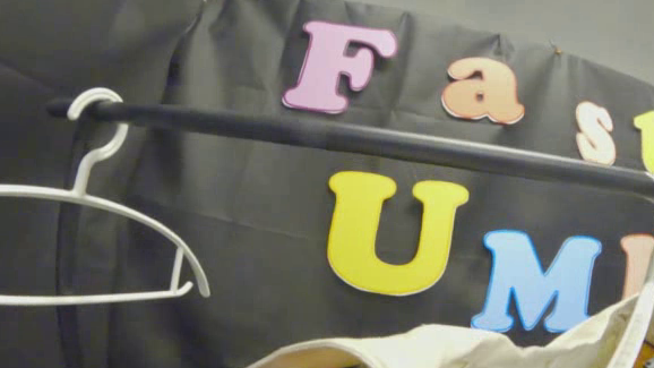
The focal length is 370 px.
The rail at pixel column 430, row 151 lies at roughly twenty-one centimetres from the camera.
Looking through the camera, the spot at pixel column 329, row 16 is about one hundred six centimetres away.
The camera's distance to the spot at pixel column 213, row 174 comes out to eighty-seven centimetres.
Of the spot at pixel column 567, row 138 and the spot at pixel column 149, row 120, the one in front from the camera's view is the spot at pixel column 149, row 120.
